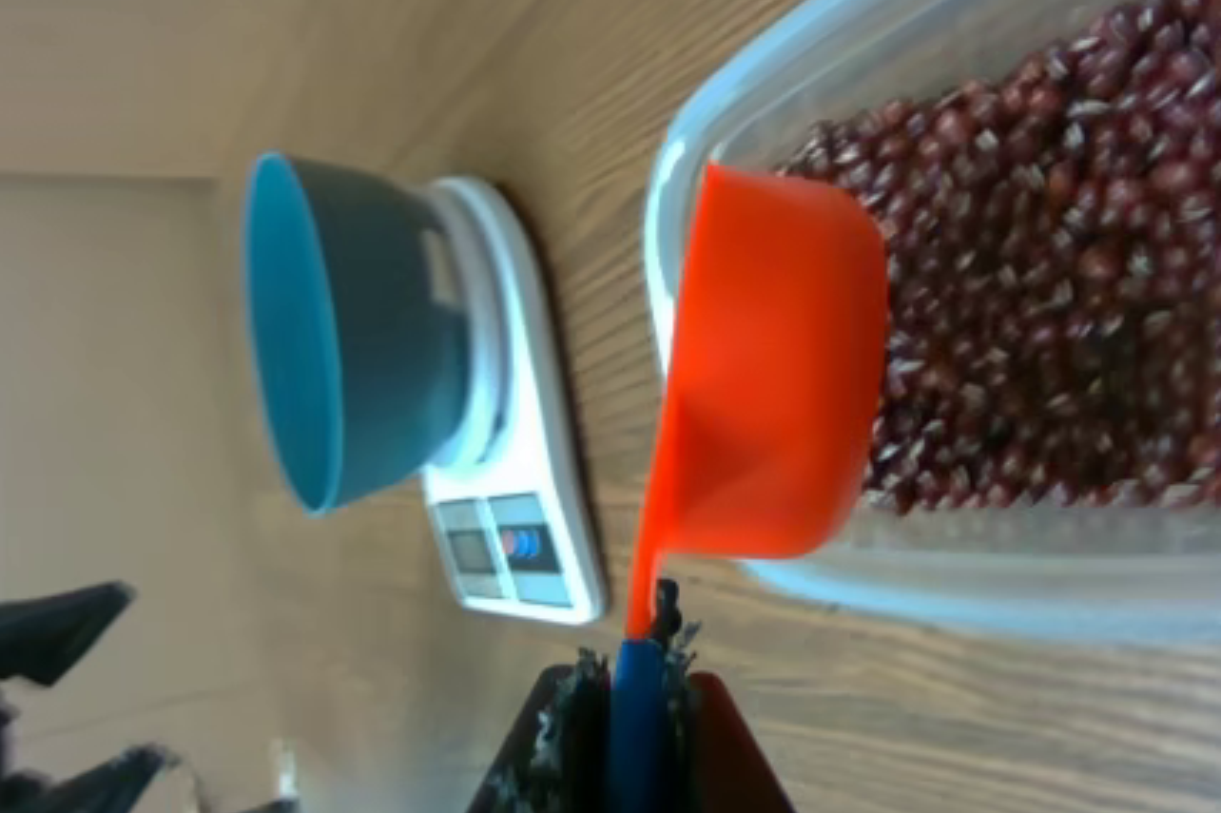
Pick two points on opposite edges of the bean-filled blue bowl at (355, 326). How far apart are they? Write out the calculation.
Actual span ≈ 14.0 cm
Opposite edges: (324, 162), (386, 485)
Span in the image = √((386 − 324)² + (485 − 162)²) = 329 px
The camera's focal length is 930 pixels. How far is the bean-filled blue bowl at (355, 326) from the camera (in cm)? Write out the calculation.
Distance = focal length × actual span / span in the image = 930 × 14.0 / 329 = 39.6 cm
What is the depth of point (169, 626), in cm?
108.9
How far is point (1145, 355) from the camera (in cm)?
17.3
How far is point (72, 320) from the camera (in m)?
1.040
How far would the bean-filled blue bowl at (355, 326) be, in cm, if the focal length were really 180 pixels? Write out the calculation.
Distance = focal length × actual span / span in the image = 180 × 14.0 / 329 = 7.7 cm
